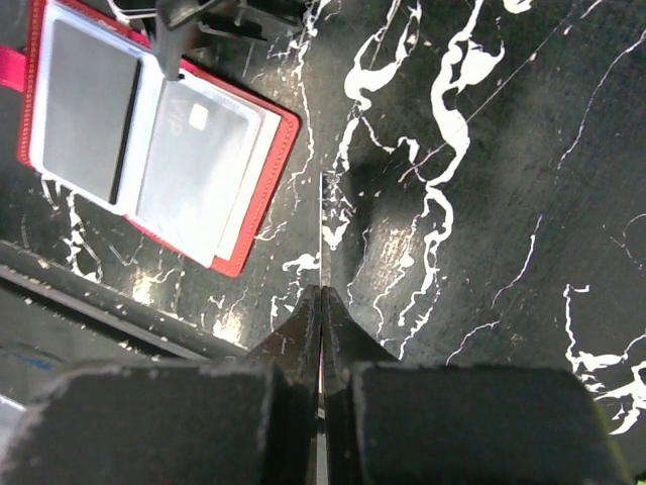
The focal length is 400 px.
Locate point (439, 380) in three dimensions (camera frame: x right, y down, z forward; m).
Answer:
(0.010, 0.011, 0.034)

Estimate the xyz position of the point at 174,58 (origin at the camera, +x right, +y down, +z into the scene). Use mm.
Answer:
(-58, -71, 148)

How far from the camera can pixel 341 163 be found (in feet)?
0.663

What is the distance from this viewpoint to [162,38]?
0.137 meters

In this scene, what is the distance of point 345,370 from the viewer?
0.242 ft

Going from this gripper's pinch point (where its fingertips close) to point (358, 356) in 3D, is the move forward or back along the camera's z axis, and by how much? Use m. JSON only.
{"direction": "back", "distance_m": 0.066}

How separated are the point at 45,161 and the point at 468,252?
249 millimetres

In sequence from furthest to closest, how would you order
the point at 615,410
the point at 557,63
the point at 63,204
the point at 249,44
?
the point at 63,204, the point at 615,410, the point at 249,44, the point at 557,63

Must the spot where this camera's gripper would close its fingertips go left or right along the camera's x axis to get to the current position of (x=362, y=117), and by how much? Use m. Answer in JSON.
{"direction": "right", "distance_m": 0.019}

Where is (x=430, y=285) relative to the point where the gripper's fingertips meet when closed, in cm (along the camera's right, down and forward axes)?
(5.8, 0.2, 6.5)

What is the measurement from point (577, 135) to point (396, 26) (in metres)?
0.093

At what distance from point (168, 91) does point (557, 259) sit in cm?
21.2

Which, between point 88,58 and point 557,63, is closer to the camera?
point 557,63

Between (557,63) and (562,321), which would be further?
(562,321)

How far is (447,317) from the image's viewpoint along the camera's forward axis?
218mm

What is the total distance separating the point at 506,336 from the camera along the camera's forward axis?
0.213 m

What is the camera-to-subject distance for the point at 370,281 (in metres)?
0.222

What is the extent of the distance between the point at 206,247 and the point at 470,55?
166mm

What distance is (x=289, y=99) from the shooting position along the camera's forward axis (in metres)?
0.197

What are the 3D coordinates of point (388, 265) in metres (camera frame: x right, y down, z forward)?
(0.033, 0.010, 0.216)

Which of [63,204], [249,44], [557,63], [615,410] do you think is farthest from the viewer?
[63,204]

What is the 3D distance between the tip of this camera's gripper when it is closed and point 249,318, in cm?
11.8

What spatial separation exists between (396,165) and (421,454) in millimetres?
177

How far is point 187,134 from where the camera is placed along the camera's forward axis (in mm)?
205

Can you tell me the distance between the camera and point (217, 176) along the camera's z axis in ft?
0.684

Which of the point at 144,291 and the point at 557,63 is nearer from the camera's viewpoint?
the point at 557,63
